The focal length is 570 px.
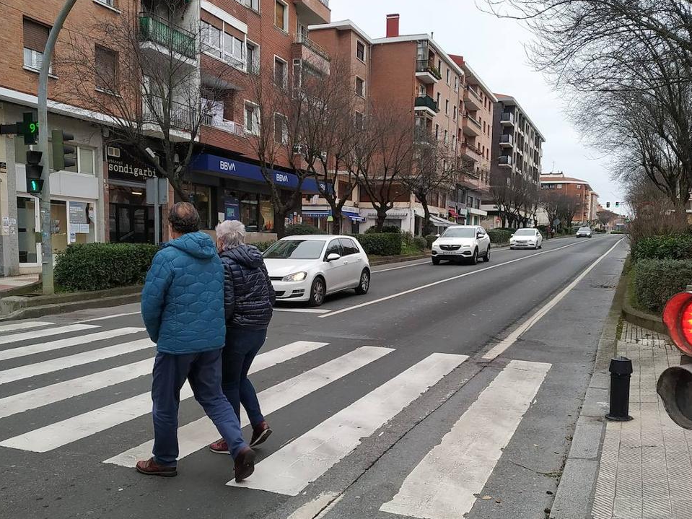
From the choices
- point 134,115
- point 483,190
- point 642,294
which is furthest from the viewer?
point 483,190

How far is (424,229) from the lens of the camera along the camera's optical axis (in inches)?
1560

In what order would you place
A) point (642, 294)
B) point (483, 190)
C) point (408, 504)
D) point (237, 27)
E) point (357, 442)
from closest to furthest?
point (408, 504), point (357, 442), point (642, 294), point (237, 27), point (483, 190)

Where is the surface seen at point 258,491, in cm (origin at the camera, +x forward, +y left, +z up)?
(356, 55, -145)

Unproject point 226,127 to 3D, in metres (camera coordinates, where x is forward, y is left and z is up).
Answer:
(24.55, 5.13, 5.69)

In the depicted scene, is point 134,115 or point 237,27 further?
point 237,27

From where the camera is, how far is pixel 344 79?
22.1 metres

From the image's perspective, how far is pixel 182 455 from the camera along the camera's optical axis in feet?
13.4

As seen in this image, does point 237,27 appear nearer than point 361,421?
No

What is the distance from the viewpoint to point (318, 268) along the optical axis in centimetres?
1201

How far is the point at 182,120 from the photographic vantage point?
18.0m

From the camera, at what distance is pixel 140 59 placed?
14.6 m

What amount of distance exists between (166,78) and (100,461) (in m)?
12.9

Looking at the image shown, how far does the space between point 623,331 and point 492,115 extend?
71.0 meters

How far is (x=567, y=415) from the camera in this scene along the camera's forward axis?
16.9 ft

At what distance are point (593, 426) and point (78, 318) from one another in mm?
8854

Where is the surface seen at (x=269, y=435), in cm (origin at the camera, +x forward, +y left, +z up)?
(440, 59, -136)

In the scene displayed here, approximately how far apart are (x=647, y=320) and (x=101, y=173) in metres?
18.1

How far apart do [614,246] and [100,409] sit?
170ft

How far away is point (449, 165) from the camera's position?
31897 millimetres

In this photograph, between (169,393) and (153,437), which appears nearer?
(169,393)

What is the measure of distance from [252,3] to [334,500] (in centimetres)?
2796

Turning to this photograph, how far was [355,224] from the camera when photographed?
46226 mm
